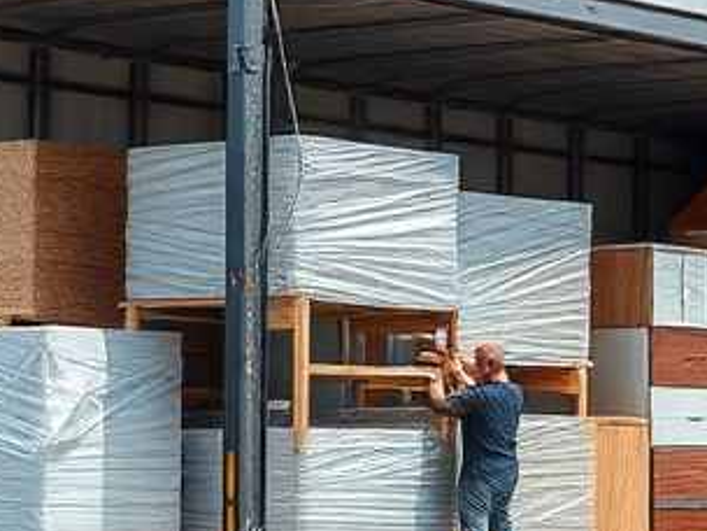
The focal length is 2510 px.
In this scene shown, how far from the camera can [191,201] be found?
1122 centimetres

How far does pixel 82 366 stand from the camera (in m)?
10.9

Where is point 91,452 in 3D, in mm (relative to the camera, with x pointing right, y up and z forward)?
(-1123, -806, 10886)

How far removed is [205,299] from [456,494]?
1518 millimetres

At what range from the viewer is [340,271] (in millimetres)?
10967

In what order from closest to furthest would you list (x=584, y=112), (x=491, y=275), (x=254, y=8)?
(x=254, y=8)
(x=491, y=275)
(x=584, y=112)

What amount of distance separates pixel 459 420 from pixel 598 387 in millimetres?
1611

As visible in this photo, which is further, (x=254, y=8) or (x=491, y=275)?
(x=491, y=275)

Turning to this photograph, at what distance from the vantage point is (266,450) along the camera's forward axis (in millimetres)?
10556

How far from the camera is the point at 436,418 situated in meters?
11.7

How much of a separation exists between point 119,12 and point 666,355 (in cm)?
327

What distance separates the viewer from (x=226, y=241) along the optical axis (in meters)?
10.5

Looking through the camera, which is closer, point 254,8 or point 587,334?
point 254,8

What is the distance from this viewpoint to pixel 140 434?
11071 mm

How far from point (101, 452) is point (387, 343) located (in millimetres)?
2607

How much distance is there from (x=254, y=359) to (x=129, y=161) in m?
1.59

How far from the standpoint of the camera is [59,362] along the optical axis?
10.8 metres

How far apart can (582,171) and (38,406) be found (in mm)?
6527

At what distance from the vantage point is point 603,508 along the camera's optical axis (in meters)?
12.4

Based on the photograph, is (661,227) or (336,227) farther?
(661,227)

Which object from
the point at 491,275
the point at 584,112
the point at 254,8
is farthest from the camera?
the point at 584,112

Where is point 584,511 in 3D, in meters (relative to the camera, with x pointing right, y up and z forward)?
(1.13, -1.20, 12.20)

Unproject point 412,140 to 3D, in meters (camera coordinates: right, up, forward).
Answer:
(0.36, 0.75, 15.16)
